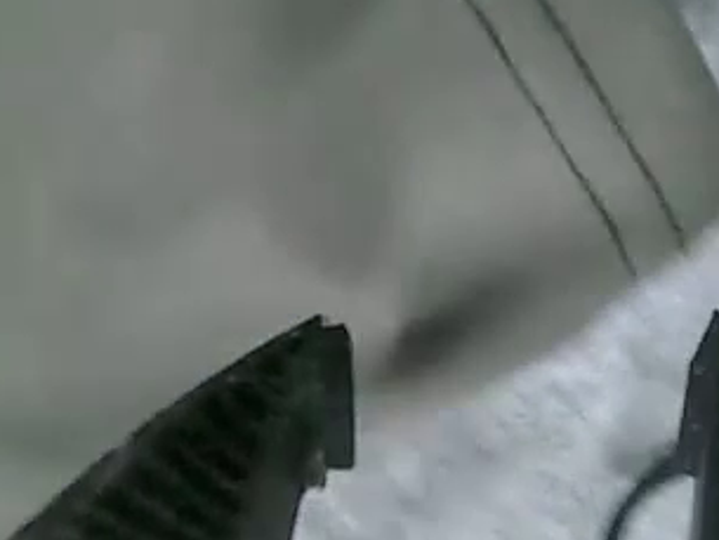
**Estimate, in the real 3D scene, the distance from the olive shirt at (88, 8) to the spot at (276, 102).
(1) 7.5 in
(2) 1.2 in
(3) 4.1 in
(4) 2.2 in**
2

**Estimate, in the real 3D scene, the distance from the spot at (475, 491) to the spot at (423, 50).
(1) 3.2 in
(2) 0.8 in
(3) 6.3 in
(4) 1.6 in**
1

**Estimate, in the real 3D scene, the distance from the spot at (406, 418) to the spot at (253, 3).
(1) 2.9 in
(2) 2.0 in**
1

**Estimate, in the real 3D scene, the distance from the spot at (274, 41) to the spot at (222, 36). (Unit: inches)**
0.3 in

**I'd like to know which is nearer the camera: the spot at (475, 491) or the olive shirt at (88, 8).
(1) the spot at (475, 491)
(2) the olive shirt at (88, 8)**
2

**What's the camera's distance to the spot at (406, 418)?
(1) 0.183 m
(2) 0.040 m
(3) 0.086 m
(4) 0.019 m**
1

